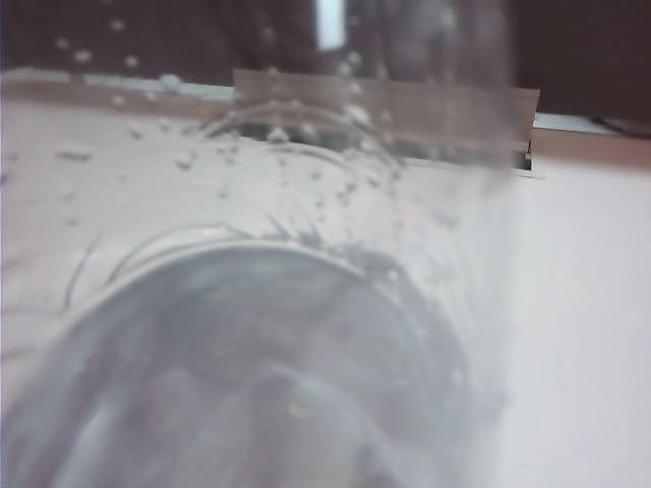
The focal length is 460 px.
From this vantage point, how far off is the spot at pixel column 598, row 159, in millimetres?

479 mm

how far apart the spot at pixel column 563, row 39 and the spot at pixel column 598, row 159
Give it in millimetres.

132 mm

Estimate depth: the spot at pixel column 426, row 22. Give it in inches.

19.7 in

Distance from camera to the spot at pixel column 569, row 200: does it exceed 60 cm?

no

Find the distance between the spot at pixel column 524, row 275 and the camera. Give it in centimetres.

30.0 cm

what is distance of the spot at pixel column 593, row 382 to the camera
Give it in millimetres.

223 mm

